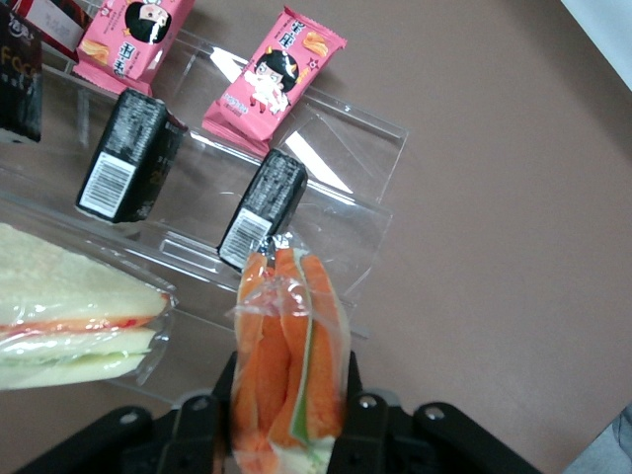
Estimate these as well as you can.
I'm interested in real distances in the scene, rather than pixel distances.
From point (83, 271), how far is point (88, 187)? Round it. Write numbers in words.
Five centimetres
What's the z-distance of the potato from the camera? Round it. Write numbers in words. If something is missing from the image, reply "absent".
absent
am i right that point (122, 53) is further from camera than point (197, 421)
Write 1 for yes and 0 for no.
1
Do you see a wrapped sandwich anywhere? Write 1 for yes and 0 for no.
1
